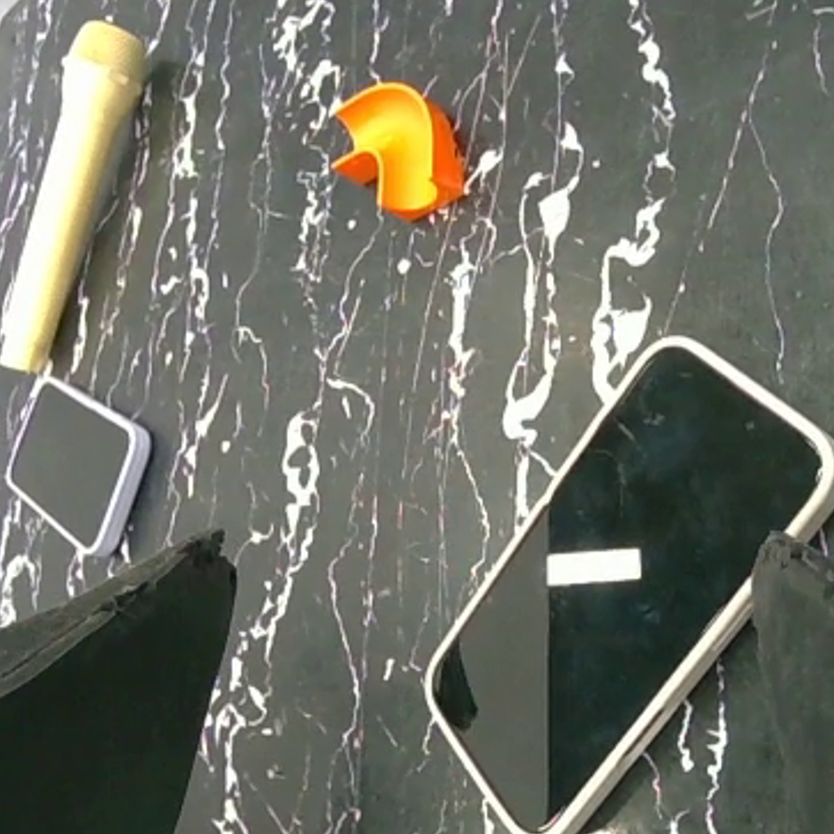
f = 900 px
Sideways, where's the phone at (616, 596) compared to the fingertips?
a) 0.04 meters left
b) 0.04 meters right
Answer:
b)
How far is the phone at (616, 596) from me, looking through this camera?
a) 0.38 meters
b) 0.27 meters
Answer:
b)
